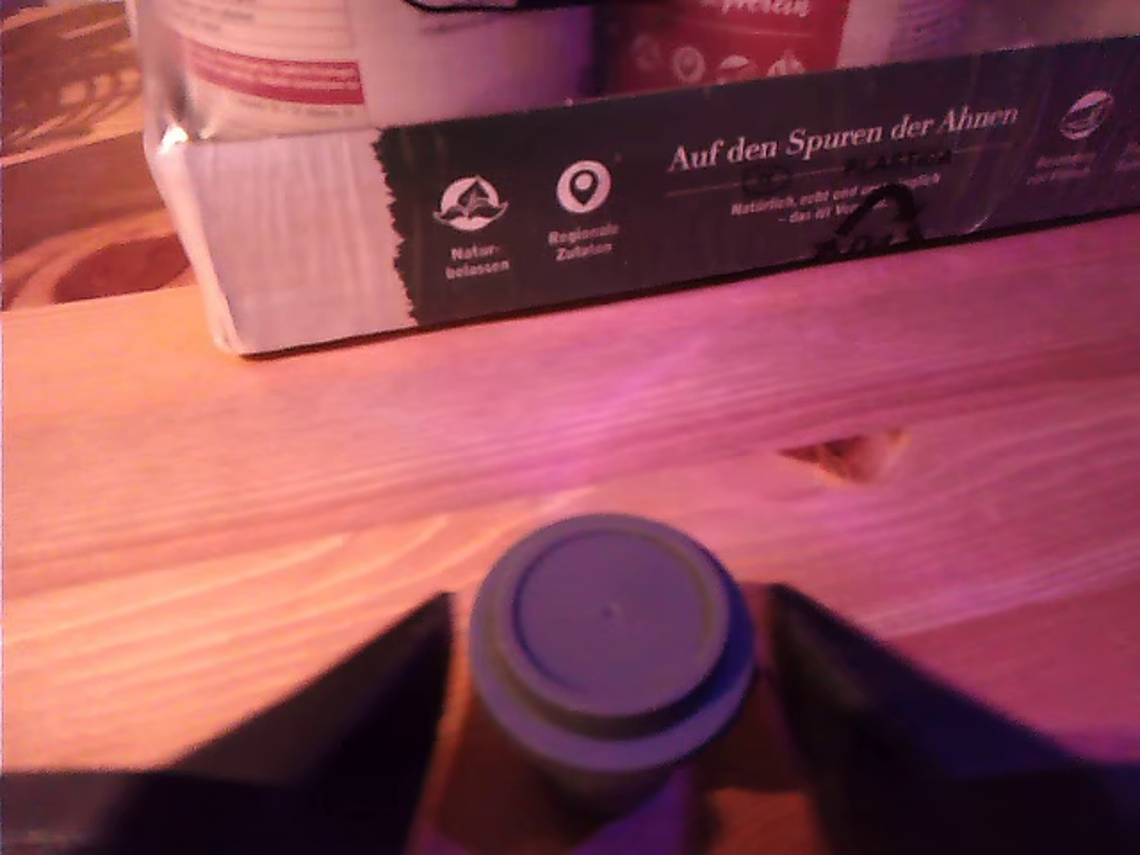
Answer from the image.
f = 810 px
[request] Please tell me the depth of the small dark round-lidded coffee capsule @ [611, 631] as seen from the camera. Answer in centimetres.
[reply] 9.8 centimetres or so.
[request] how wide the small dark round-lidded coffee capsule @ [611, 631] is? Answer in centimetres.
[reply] That'd be about 3.4 centimetres.
